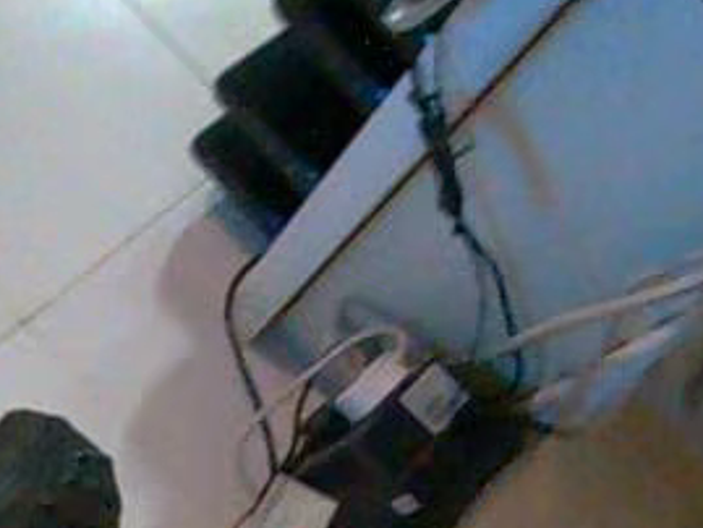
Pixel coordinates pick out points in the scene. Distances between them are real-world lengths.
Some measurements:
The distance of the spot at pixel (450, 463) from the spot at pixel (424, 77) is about 24.5 centimetres.
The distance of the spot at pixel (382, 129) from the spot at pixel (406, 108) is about 2.5 centimetres.
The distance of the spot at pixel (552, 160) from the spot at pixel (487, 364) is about 19.1 centimetres.
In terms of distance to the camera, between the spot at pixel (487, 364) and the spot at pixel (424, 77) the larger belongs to the spot at pixel (487, 364).
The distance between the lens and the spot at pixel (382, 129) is 60.4 centimetres.
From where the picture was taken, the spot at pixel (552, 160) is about 56.4 centimetres away.
